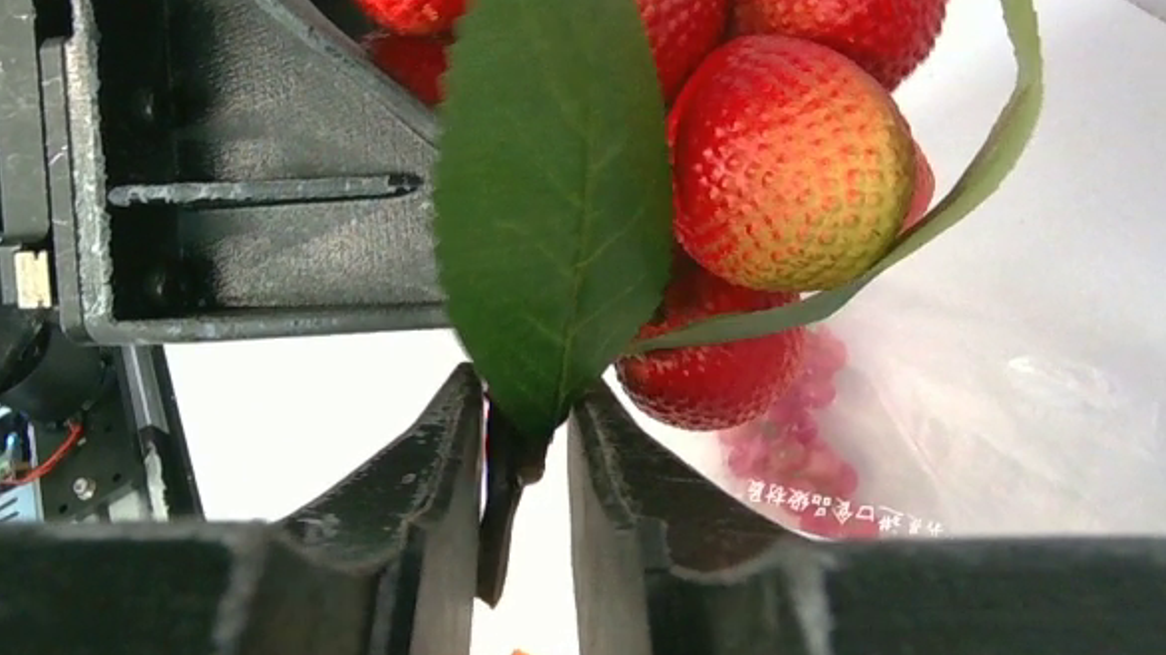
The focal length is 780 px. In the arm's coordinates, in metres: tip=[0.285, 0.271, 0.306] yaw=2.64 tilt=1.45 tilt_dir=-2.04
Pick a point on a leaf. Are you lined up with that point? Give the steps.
Leaf: at (560, 152)
Where the gripper would land if lowered straight down: (680, 618)
Gap right in the image ≈ 0.021 m (measured in the arm's xy plane; from this camera angle, the point appears left of the landing spot)
Gap up in the image ≈ 0.003 m
Image right, in the arm's axes = (cos(yaw), sin(yaw)) = (cos(2.64), sin(2.64)) = (-0.877, 0.481)
Image up, in the arm's axes = (-sin(yaw), cos(yaw)) = (-0.481, -0.877)
Move = gap right × image right + gap up × image up = 0.021 × (-0.877, 0.481) + 0.003 × (-0.481, -0.877) = (-0.020, 0.007) m
New position = tip + move = (0.285, 0.271) + (-0.020, 0.007) = (0.265, 0.278) m
Distance to move = √((-0.020)² + 0.007²) = 0.021 m
Lined up (within 0.02 m)? 0.021 ≥ 0.02, so no
